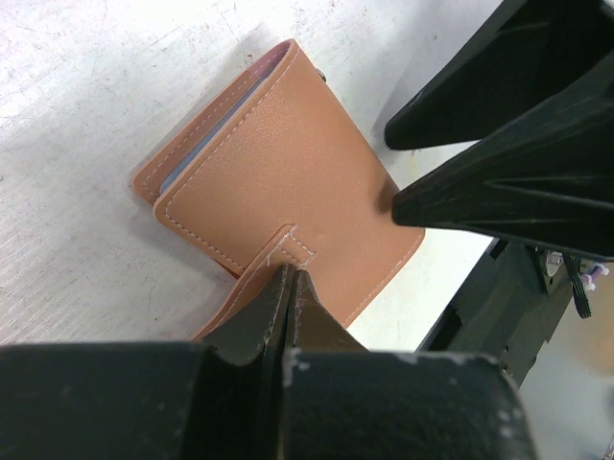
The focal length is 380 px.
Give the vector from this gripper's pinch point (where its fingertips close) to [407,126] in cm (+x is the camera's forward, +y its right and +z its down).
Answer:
(2.4, 5.2, -6.7)

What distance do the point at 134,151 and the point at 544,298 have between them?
354mm

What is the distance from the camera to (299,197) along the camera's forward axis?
0.140m

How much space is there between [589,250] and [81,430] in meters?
0.152

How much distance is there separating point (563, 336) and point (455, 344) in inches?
8.06

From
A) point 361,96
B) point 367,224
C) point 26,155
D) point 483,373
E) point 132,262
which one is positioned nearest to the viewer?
point 483,373

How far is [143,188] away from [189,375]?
107 mm

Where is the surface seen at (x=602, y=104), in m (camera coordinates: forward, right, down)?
(0.094, 0.075, -0.033)

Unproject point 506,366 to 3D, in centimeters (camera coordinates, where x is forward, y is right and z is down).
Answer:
(30.8, 16.6, 10.9)

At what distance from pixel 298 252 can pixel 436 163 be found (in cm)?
11.7

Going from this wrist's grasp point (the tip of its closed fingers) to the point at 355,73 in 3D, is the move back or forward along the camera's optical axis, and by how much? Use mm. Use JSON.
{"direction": "forward", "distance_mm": 26}

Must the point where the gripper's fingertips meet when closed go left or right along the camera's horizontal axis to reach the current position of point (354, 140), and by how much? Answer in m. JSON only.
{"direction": "right", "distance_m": 0.024}

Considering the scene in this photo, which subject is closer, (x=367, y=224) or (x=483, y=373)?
(x=483, y=373)

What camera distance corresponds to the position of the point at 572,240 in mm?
130

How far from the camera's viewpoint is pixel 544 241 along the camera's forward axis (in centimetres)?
13.3

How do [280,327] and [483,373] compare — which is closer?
[483,373]

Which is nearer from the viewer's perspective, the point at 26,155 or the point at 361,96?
the point at 26,155

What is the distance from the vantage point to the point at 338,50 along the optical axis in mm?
167

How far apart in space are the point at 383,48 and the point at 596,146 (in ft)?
0.364

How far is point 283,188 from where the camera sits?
0.446 feet

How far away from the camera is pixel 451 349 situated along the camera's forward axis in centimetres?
26.2

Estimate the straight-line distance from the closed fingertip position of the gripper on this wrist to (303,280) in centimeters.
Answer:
2.3

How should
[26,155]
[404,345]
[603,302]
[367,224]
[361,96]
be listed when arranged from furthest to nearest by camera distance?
[603,302]
[404,345]
[361,96]
[367,224]
[26,155]

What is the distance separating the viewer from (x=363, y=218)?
0.515ft

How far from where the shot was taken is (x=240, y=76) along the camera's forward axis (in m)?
0.139

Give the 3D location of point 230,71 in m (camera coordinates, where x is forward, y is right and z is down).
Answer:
(0.141, -0.028, -0.061)

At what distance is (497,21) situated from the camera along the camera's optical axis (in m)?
0.143
